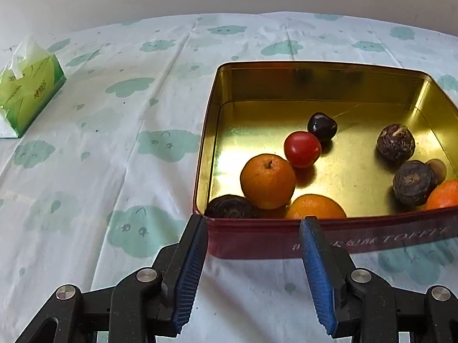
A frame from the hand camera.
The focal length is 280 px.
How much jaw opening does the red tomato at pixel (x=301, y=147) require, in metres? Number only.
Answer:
0.032
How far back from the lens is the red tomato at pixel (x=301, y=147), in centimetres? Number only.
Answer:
22.3
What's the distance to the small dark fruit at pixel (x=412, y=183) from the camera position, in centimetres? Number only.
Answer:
19.2
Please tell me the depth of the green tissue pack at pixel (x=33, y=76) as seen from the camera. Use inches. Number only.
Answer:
11.5
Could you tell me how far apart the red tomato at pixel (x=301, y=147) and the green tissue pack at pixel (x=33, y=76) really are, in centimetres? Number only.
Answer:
37.0
